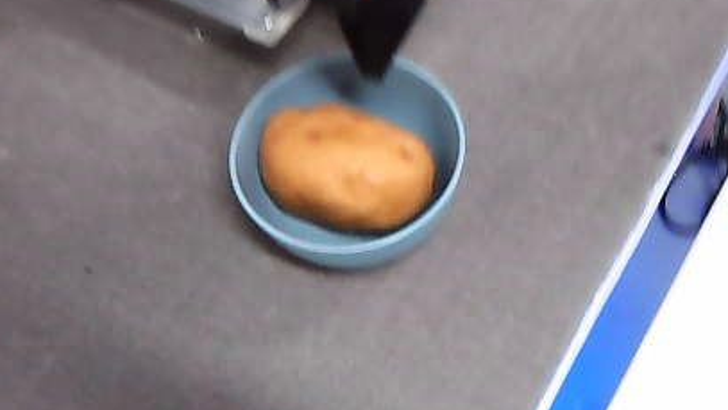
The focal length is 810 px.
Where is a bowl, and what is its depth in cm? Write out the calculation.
Location: (410, 99)
Edges: (229, 161), (462, 161)
Apparent size = 462 - 229 = 233 px
Real size ≈ 11.8 cm
Distance from the camera = focal length * real size / apparent size = 810 * 11.8 / 233 = 41.0 cm
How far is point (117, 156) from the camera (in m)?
0.49
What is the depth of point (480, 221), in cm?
45.2
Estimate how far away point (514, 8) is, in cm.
51.6
